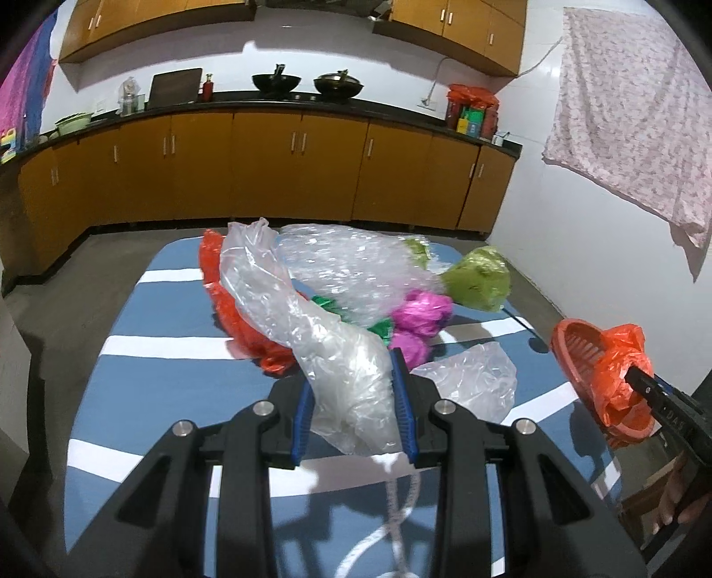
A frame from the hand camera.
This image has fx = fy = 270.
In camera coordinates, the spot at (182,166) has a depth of 47.8 in.
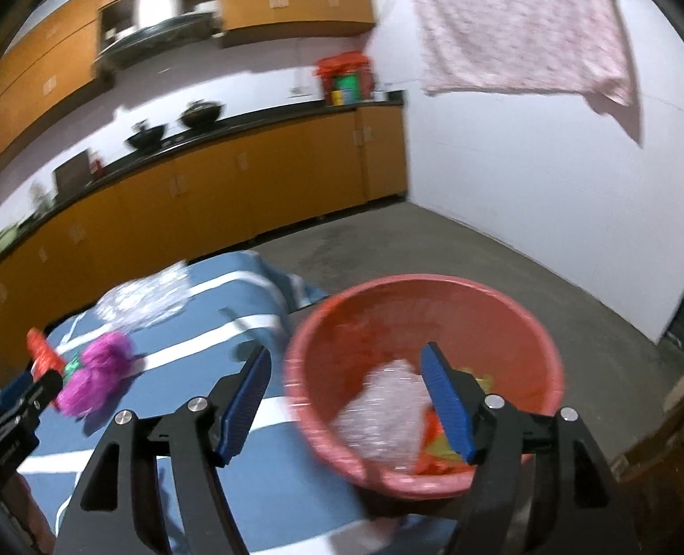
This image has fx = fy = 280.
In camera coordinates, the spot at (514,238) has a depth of 49.8 in.
